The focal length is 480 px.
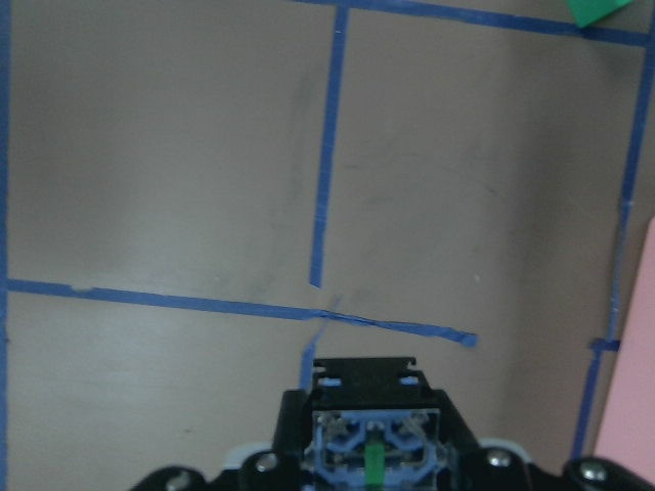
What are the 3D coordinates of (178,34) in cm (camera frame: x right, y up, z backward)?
(-10.9, 15.4, -34.4)

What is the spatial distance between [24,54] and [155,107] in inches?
3.94

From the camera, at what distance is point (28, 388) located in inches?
15.04

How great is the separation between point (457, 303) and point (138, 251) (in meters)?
0.25

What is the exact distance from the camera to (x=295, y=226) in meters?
0.37

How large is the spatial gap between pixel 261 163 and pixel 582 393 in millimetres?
324

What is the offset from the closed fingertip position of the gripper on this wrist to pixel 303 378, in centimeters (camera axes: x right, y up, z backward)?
(-3.3, -5.0, -22.6)

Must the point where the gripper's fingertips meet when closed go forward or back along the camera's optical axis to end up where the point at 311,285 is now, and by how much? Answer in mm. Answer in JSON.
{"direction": "forward", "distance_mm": 215}

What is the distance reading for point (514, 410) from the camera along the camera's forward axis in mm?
396

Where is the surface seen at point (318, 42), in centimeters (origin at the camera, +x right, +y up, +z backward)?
(-0.7, 15.0, -34.7)

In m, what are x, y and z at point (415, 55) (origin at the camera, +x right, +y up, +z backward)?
(0.064, 0.141, -0.351)

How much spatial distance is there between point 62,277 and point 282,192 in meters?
0.18

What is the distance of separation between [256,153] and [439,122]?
0.14m

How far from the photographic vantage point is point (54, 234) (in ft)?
1.19

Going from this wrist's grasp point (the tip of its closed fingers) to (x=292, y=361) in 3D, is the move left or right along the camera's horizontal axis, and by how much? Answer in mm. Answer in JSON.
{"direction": "left", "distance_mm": 42}

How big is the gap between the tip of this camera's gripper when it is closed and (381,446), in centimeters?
3.5

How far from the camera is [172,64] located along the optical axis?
1.138 ft

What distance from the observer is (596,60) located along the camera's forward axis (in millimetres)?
355

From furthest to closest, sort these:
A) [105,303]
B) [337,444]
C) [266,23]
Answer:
[105,303] → [266,23] → [337,444]

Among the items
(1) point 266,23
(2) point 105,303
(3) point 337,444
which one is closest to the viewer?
(3) point 337,444

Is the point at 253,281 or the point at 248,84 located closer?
the point at 248,84

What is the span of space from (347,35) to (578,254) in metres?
0.25

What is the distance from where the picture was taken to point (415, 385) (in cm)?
13.6

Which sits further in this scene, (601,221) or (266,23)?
(601,221)

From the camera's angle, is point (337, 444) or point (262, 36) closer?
point (337, 444)

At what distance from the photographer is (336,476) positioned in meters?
0.13

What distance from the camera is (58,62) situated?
344 mm
